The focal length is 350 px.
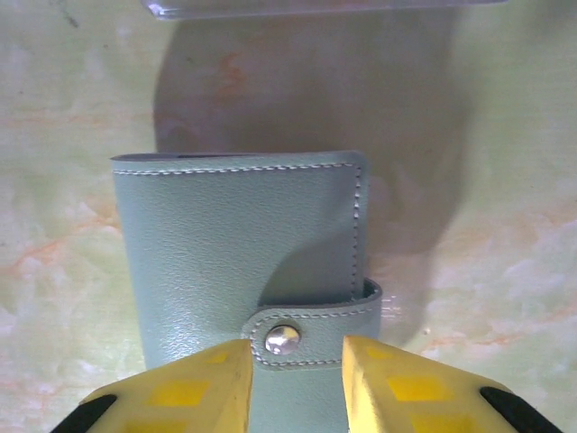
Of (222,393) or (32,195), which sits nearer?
(222,393)

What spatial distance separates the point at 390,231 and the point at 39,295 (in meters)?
0.134

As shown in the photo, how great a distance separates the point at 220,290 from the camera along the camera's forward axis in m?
0.099

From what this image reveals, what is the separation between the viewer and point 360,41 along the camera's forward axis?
0.102 metres

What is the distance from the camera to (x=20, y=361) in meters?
0.143

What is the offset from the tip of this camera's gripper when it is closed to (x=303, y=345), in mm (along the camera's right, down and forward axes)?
(2, 1, 9)

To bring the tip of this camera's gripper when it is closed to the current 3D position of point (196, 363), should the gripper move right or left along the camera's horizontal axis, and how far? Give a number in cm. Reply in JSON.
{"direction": "left", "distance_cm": 2.2}

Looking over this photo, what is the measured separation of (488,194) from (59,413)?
0.629 ft

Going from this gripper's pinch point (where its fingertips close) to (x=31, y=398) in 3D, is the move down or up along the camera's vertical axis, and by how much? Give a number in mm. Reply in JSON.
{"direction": "down", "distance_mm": 41}

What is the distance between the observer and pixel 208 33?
0.104 meters

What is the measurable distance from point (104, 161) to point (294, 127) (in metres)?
0.065

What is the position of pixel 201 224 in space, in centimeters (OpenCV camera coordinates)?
(-2.4, 0.2, 9.4)

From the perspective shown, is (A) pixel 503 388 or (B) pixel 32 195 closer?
(A) pixel 503 388

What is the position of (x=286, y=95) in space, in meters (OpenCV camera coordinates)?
(-0.001, -0.037, 0.107)

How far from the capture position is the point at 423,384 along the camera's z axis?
0.223 ft

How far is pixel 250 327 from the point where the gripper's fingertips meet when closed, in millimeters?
15

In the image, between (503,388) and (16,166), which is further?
(16,166)

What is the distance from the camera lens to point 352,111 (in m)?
0.107

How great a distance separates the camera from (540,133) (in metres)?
0.106

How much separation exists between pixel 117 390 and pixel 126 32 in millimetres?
98

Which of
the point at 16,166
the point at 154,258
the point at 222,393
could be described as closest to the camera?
the point at 222,393

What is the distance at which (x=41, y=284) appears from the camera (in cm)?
13.2

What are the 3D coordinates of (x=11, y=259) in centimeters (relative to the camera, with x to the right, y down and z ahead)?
(-10.5, 1.6, 13.0)

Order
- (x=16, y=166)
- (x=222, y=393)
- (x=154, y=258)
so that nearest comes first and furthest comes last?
(x=222, y=393)
(x=154, y=258)
(x=16, y=166)

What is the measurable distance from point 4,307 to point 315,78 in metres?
0.146

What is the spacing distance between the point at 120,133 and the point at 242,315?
0.071m

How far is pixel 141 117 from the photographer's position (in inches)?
4.40
